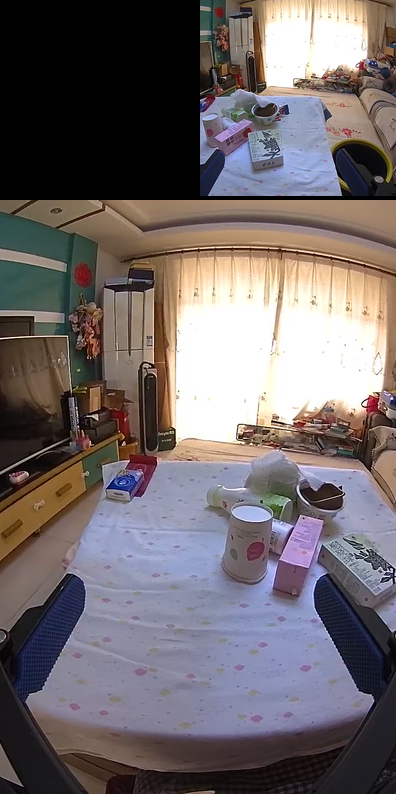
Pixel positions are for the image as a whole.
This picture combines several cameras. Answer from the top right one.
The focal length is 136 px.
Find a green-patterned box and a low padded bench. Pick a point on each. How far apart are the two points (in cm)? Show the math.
Green-patterned box: at (266, 149), depth ≈ 31.5 cm
Low padded bench: at (341, 110), depth ≈ 171.4 cm
Gap in the image plane ≈ 87.5 cm
Depth gap = 171.4 - 31.5 = 139.9 cm
Total distance = sqrt(gap in the image plane^2 + depth gap^2) = sqrt(87.5^2 + 139.9^2) = 165.0 cm
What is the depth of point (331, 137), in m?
1.200
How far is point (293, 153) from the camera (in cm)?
34.4
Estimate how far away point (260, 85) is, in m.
2.908
